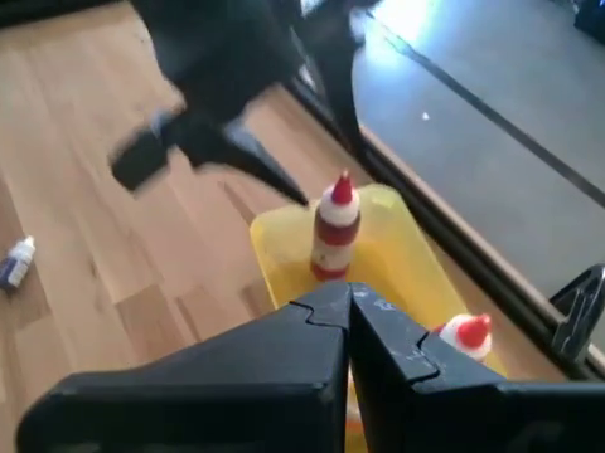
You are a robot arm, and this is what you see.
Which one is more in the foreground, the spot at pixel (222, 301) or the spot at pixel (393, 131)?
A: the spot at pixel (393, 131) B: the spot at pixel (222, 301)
B: the spot at pixel (222, 301)
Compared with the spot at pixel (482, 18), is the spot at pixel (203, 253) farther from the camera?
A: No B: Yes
A: No
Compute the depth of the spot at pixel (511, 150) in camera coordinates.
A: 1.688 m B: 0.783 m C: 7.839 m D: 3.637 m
A: 1.688 m
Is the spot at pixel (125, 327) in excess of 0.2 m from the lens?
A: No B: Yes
B: Yes
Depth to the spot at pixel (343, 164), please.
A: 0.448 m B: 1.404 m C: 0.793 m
A: 0.448 m
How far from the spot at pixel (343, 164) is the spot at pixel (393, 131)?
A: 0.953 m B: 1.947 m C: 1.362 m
C: 1.362 m
